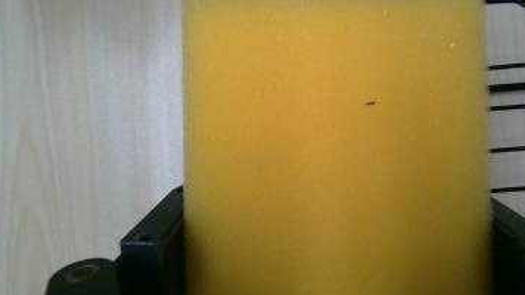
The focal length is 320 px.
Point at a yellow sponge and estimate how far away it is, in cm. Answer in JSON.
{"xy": [338, 201], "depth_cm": 6.0}
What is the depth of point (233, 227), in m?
0.061
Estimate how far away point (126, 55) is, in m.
0.178
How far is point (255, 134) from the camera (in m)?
0.060
